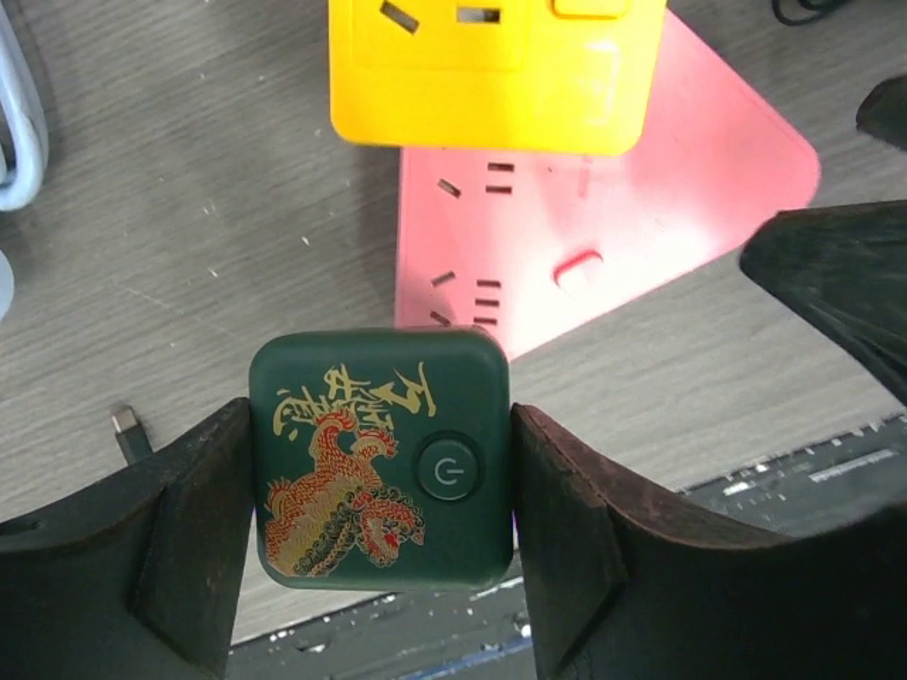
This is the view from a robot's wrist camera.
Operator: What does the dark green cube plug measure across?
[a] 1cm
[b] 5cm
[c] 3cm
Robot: b
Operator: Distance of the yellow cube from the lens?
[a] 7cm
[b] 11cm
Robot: b
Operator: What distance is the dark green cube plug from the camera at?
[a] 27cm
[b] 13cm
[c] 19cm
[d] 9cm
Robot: b
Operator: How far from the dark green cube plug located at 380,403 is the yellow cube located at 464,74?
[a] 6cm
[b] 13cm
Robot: a
